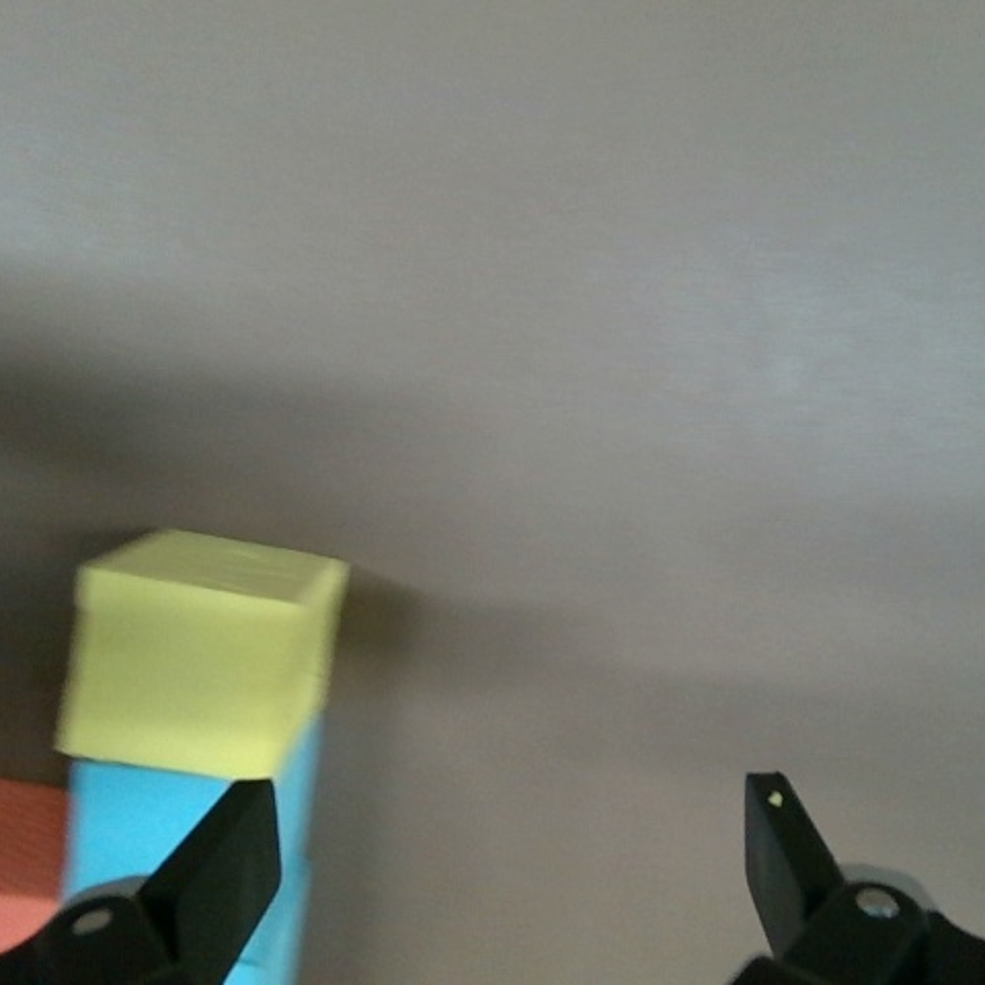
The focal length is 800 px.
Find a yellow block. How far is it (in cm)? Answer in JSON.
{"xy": [204, 635], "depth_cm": 22.8}
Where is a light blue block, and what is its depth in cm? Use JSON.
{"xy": [132, 811], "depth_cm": 23.5}
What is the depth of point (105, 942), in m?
0.098
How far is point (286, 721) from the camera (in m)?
0.245
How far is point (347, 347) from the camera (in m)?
0.279
